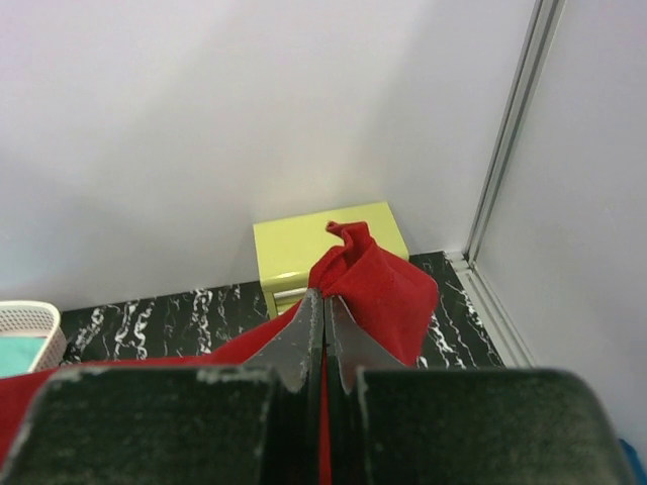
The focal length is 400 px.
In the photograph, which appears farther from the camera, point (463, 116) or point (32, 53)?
point (463, 116)

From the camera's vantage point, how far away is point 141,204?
0.73 meters

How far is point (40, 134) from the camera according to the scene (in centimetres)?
61.1

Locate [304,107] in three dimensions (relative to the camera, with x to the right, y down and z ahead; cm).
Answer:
(-3.8, -23.2, 65.9)

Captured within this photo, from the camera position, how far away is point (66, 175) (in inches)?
26.16

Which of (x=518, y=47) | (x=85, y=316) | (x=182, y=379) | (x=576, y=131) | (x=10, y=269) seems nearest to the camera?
(x=182, y=379)

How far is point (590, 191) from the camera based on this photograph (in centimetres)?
59.2

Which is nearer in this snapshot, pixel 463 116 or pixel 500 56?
pixel 500 56

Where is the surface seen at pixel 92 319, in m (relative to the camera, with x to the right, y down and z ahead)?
(-0.528, 0.164, 0.881)

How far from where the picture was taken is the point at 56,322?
77.4cm

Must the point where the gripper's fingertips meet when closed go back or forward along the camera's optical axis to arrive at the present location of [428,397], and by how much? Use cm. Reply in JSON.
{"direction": "back", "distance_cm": 11.6}

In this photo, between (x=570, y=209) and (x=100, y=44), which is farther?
(x=570, y=209)

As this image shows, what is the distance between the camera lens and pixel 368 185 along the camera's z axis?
2.622ft

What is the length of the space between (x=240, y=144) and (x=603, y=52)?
55.6 centimetres

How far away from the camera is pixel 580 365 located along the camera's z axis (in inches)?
26.50

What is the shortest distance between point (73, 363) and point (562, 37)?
106.6 cm

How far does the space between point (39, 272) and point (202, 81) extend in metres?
0.54

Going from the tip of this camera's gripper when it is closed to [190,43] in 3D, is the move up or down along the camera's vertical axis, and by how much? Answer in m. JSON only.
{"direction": "up", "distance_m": 0.310}

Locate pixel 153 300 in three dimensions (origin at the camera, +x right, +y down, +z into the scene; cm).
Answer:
(-40.4, 12.5, 91.3)

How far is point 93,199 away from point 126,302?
299 mm

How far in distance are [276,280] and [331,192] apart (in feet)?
0.71

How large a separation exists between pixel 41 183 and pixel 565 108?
0.87 metres

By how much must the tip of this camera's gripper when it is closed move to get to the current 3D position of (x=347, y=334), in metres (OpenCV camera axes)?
(0.007, 0.002, -0.052)

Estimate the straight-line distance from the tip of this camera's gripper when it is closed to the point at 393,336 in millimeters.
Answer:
34

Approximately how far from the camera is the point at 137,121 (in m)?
0.62

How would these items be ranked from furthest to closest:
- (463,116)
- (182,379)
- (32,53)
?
(463,116)
(32,53)
(182,379)

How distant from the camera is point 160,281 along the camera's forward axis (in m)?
0.89
